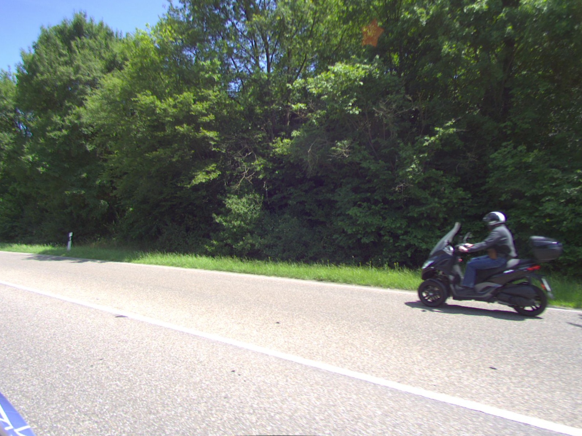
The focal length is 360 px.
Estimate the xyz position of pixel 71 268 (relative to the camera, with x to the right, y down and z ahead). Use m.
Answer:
(-7.76, 1.74, 12.65)

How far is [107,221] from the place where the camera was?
25882 mm

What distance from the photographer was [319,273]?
10275 mm

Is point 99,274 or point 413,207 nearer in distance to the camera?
point 99,274

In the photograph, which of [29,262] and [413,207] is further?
[29,262]

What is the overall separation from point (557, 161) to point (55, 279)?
1498 cm

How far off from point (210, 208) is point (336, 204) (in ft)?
30.8

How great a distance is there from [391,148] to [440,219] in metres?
3.19

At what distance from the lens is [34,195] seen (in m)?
28.3

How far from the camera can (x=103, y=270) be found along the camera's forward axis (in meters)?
12.2

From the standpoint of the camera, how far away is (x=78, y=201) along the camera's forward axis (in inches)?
950

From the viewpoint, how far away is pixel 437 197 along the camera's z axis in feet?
38.2

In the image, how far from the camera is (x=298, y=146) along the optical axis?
14394 millimetres

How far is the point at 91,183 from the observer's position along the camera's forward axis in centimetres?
2275

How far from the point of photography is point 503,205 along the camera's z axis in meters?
12.2

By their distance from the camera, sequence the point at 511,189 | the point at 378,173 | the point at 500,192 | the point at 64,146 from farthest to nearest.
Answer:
1. the point at 64,146
2. the point at 378,173
3. the point at 511,189
4. the point at 500,192

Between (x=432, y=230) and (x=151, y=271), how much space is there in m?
9.41

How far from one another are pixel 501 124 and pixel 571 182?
2.50m

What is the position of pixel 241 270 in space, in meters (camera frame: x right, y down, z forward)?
(-1.53, 1.58, 11.19)

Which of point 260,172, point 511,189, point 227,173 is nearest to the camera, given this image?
point 511,189

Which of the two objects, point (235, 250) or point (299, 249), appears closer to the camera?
point (299, 249)

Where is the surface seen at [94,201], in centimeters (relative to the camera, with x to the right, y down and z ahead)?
(-1263, -104, 2299)

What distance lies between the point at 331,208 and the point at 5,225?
29.8m
